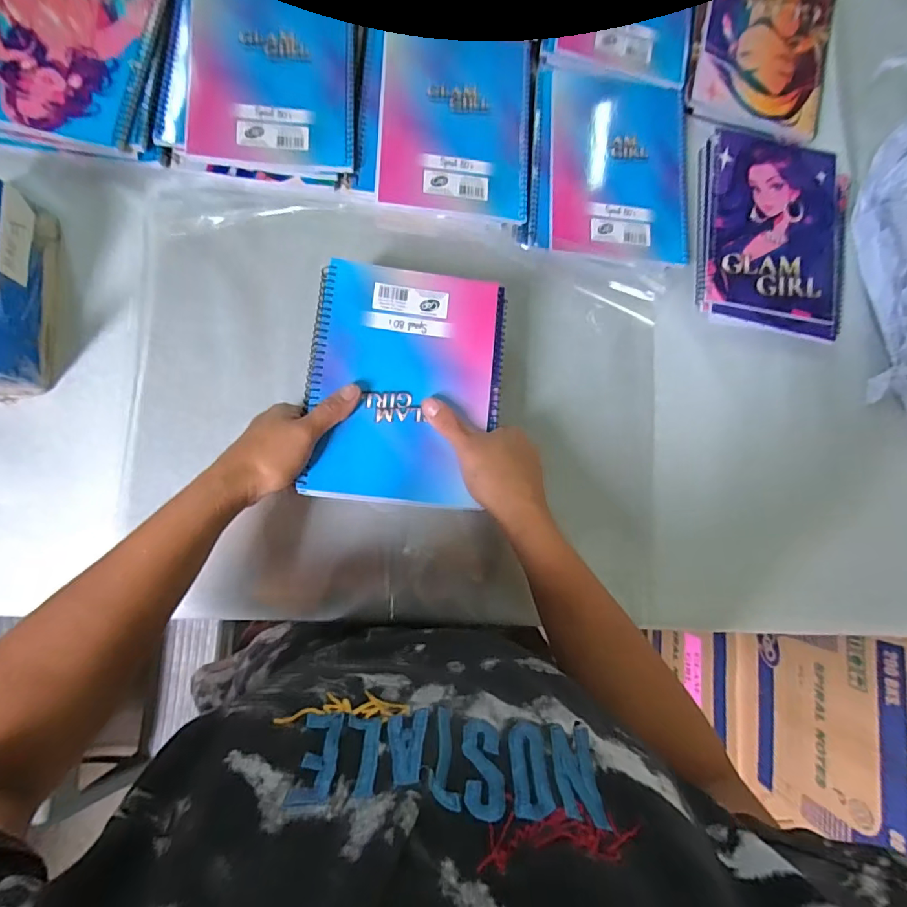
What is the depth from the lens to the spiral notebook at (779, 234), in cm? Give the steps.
Opposite edges: (767, 135), (767, 329)
Real size across the view ≈ 20.8 cm
Size in the image = 329 - 135 = 194 px
Focal length ≈ 480 px
Depth = focal length · real size / size in the image = 480 · 20.8 / 194 = 51.5 cm
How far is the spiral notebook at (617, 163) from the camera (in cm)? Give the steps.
Opposite edges: (605, 73), (605, 257)
Real size across the view ≈ 18.9 cm
Size in the image = 257 - 73 = 184 px
Depth = focal length · real size / size in the image = 480 · 18.9 / 184 = 49.3 cm
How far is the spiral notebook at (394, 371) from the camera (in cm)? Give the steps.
Opposite edges: (418, 271), (388, 501)
Real size across the view ≈ 19.2 cm
Size in the image = √((418 - 388)² + (501 - 271)²) = 232 px
Depth = focal length · real size / size in the image = 480 · 19.2 / 232 = 39.7 cm
